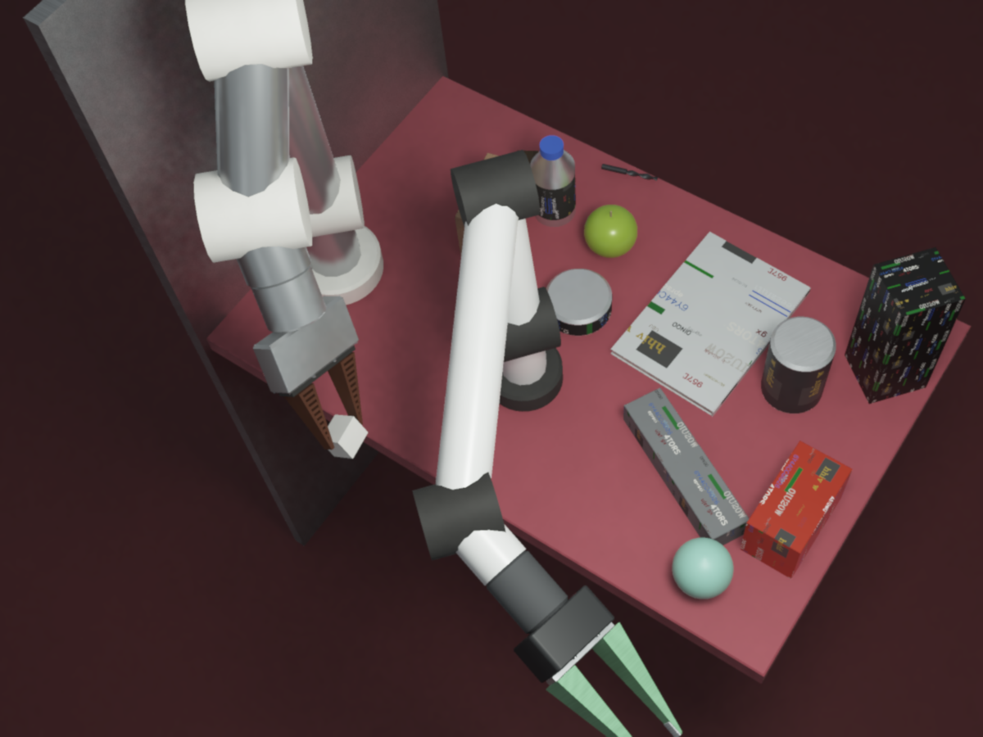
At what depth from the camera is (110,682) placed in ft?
7.039

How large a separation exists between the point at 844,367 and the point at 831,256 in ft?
3.103

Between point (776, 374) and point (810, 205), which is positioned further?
point (810, 205)

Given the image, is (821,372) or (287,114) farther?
(821,372)

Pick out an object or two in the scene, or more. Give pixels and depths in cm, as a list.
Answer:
- book [710, 323]: 160.9 cm
- bottle [554, 183]: 163.5 cm

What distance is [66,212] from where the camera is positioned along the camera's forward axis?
8.734 feet

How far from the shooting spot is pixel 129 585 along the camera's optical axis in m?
2.232

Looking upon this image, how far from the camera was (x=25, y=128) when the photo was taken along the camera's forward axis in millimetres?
2789

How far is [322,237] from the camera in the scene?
158.3cm

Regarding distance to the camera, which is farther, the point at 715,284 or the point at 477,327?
the point at 715,284

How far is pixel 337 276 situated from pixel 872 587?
1.073 m

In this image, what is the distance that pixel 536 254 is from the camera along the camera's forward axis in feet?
5.561

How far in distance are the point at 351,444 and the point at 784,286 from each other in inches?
23.66

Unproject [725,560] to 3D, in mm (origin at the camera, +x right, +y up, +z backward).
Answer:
(255, -209, -1400)

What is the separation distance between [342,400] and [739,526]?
46.5 cm

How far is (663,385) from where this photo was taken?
1.581m

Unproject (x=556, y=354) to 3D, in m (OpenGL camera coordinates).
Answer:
(0.080, 0.018, -1.575)

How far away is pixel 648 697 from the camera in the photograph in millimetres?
1265
